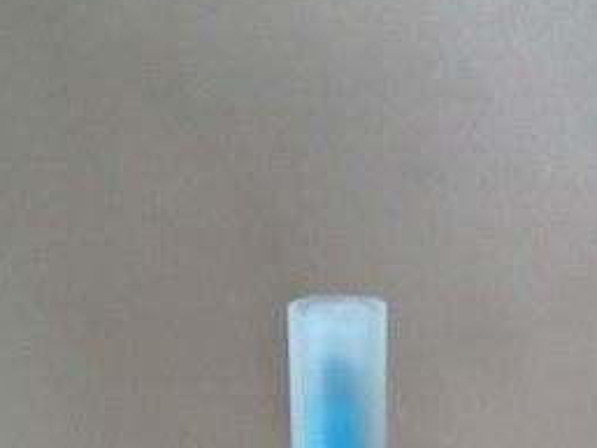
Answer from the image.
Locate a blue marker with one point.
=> (335, 405)
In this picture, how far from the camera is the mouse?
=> Not in this picture
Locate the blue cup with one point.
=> Not found
